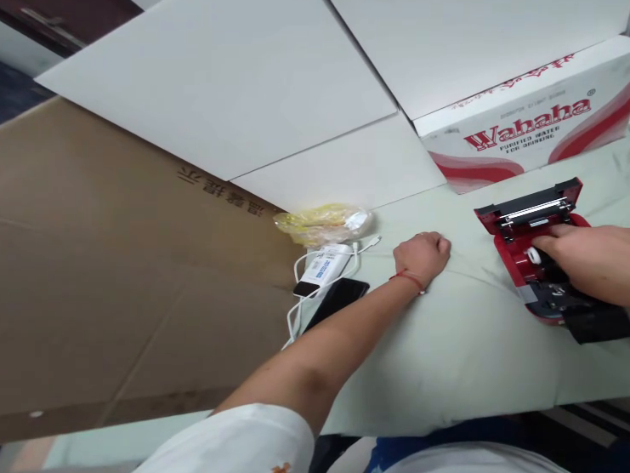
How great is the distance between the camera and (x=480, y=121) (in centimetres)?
33.0

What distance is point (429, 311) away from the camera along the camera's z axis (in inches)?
15.31

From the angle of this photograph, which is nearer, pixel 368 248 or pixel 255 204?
pixel 368 248

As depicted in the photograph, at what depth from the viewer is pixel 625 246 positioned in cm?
12.9

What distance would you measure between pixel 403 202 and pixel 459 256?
0.223 metres

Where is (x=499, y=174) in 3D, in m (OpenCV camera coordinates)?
(0.324, -0.155, 0.417)

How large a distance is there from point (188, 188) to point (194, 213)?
0.179 ft

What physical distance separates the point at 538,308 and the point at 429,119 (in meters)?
0.385

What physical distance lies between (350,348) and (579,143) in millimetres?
546

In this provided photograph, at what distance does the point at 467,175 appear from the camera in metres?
0.427

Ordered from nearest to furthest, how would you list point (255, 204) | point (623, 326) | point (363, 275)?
1. point (623, 326)
2. point (363, 275)
3. point (255, 204)

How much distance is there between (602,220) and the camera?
0.859ft

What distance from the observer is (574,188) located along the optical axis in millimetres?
204

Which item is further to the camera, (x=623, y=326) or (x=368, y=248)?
(x=368, y=248)

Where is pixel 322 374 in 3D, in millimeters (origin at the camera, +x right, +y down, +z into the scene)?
(9, 173, 284)

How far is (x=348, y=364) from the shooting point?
303 millimetres

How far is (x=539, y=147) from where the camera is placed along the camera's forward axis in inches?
13.61

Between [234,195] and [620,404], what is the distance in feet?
3.572

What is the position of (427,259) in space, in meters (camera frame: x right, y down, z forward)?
(0.168, 0.051, 0.406)

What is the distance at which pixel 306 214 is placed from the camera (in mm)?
625

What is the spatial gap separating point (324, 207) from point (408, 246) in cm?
23.8

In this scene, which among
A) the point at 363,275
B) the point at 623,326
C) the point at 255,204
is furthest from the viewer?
the point at 255,204
